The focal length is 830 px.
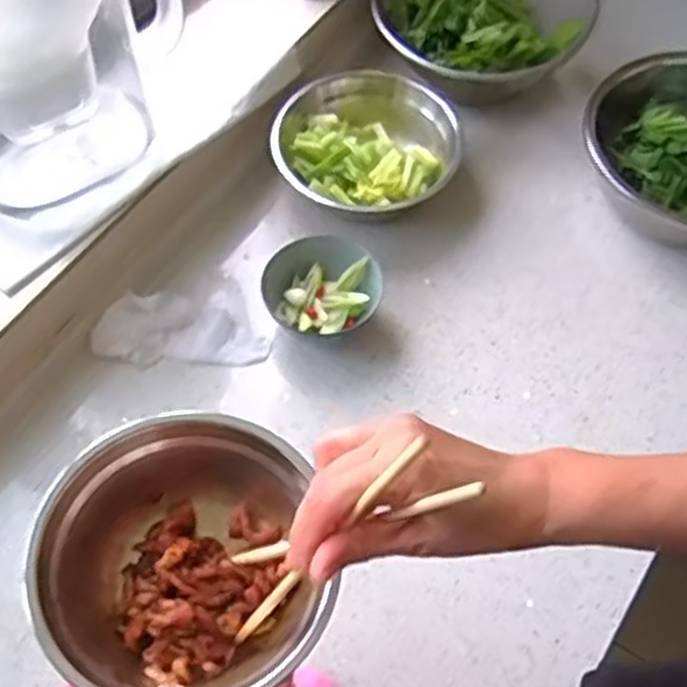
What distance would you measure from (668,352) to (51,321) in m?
0.593

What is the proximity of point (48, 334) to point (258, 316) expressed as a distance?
0.196 m

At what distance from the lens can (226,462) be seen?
51.9cm

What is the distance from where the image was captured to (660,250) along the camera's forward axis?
864 millimetres

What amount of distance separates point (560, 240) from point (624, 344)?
139 mm

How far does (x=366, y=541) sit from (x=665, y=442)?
46.9 cm

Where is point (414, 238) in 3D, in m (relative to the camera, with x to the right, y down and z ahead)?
(0.075, -0.109, 0.881)

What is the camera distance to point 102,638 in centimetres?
47.0

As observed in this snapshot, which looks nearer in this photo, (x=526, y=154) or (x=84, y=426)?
(x=84, y=426)

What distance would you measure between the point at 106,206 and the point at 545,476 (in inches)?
21.09

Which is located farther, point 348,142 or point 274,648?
point 348,142

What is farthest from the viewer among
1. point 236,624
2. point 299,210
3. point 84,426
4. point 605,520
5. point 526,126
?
point 526,126

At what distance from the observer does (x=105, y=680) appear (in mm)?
429

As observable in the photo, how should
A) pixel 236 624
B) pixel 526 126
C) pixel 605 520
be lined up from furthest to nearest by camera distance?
pixel 526 126
pixel 236 624
pixel 605 520

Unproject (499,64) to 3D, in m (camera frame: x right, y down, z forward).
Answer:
(0.168, -0.299, 0.914)

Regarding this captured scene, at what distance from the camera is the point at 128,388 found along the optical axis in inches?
31.03

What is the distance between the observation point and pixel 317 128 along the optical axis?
88.7 cm

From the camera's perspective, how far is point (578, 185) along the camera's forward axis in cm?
92.7

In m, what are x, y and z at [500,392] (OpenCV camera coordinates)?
(0.150, 0.047, 0.786)

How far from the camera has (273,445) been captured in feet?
1.607

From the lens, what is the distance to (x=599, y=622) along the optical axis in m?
0.662

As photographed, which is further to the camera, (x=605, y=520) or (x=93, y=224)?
(x=93, y=224)

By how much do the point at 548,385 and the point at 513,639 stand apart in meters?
0.251
